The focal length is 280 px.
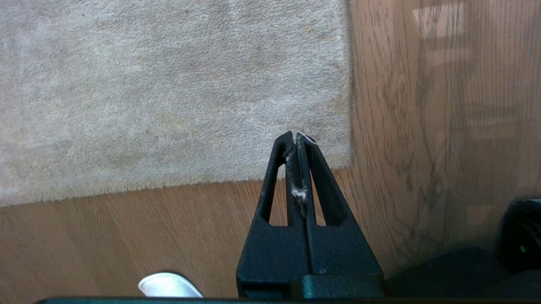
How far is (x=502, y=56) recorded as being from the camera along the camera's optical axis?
37.4 cm

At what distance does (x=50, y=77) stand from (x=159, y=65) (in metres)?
0.20

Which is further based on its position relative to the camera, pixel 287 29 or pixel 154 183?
pixel 154 183

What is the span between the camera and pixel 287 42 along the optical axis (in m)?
0.39

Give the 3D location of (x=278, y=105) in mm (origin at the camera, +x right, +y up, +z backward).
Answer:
(11, 78, -423)

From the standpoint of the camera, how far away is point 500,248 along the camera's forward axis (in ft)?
1.56

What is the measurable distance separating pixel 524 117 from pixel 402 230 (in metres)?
0.25

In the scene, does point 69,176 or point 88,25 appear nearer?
point 88,25

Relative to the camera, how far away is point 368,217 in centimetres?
49.9

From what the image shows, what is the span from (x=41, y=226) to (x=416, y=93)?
0.81 metres

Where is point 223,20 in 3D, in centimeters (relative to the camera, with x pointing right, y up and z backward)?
(-6.8, 19.5, -39.1)

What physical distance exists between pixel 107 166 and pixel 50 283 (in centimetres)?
42.5

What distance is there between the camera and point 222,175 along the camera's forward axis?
1.573 feet

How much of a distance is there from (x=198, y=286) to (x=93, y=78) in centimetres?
46.9

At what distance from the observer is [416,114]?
419mm

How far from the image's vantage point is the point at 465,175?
445mm

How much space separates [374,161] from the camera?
17.98 inches

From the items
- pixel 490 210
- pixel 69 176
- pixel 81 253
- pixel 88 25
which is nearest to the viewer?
pixel 88 25

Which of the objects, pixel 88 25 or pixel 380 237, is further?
pixel 380 237

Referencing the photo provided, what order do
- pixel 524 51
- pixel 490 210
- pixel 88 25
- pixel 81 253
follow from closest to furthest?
pixel 524 51
pixel 88 25
pixel 490 210
pixel 81 253

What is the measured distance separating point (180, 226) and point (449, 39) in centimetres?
55.7

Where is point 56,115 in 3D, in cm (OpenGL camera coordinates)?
(-38.4, 7.3, -48.8)

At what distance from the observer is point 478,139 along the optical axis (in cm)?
42.0
